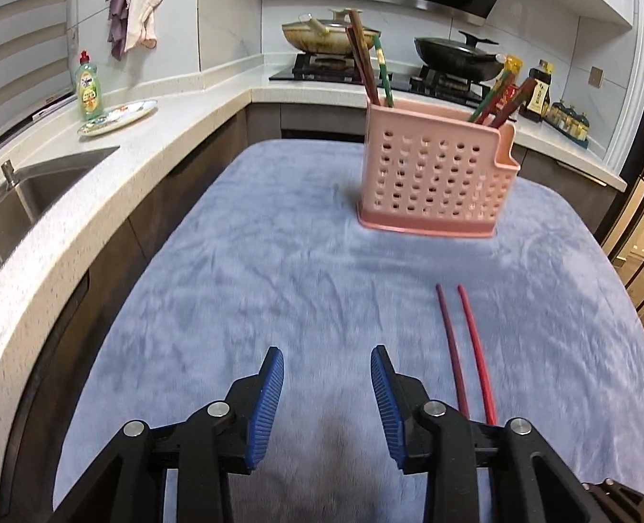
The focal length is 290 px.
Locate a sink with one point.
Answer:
[53, 181]

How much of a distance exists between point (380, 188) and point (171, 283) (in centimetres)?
24.3

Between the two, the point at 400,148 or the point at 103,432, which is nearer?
the point at 103,432

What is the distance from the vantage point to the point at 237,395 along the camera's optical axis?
0.086 meters

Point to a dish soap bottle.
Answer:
[88,91]

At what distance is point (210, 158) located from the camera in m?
0.528

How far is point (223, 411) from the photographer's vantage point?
2.93 inches

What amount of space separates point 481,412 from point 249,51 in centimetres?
125.5

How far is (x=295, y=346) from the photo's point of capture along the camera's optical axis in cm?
23.0

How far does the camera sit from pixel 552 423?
167 millimetres

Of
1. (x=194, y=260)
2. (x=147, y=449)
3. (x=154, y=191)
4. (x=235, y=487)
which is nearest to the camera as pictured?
(x=147, y=449)

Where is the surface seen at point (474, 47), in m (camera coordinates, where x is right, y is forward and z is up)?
(0.498, 0.678, 0.719)

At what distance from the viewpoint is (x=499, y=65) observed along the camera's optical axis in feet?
2.151

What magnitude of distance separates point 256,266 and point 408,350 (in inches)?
6.56

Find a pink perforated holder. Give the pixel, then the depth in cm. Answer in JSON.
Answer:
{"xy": [434, 181], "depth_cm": 29.3}

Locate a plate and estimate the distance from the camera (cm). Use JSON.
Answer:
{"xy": [118, 117], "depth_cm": 50.4}

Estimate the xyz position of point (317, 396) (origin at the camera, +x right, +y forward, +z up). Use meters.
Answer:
(-0.003, 0.200, -0.099)

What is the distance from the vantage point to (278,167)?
45.1 cm

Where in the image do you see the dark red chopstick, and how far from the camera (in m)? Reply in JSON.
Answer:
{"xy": [451, 342], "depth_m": 0.232}

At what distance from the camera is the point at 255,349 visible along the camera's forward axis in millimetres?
226

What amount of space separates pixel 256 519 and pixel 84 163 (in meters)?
0.524

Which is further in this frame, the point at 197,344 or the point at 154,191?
the point at 154,191

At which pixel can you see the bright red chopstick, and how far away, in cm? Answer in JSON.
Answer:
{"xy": [475, 343], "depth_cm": 23.0}
